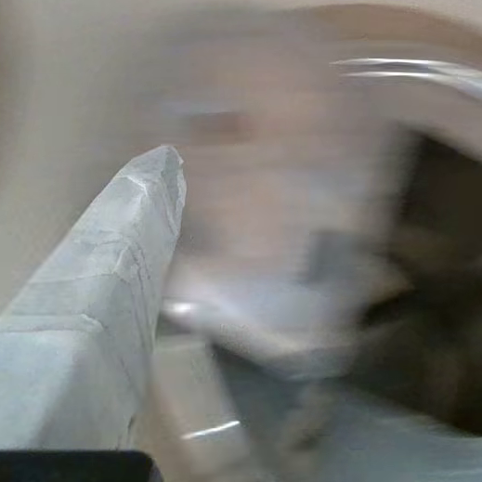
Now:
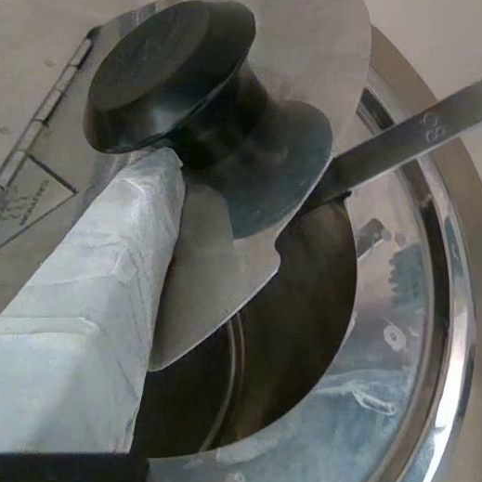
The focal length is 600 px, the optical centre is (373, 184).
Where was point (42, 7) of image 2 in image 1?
[396, 106]
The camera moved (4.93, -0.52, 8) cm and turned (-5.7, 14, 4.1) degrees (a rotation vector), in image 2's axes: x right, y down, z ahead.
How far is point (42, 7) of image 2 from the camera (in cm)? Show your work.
In image 1: (396, 106)
Lens distortion: small
Without the rotation = (396, 106) rotated by (5.7, -14, -4.1) degrees = (238, 45)
Disparity in x = 238 − 42 = 196 px
Pixels from centre = 238 − 373 = -135 px
Depth = (focal length × move right − pixels from centre × move ahead) / disparity = (600 × 4.93 − (-135) × 8) / 196 = (2958 − (-1080)) / 196 = 4038 / 196 = 20.6 cm
